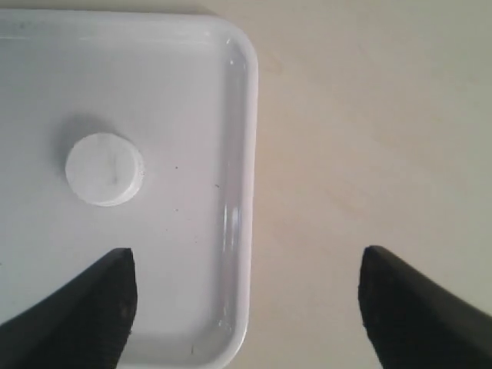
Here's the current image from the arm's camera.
* **TCP to the white tray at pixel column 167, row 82 along tool axis:** 13.1 centimeters.
* **axial distance tip to the white bottle cap:** 9.9 centimeters.
* **Up/down to aim the fingers at the white tray (camera frame):** Up.
* **the white tray side-to-side offset relative to the gripper:** Left 4.6 centimeters.
* **finger alignment to the white bottle cap:** Left 7.8 centimeters, up 0.2 centimeters.
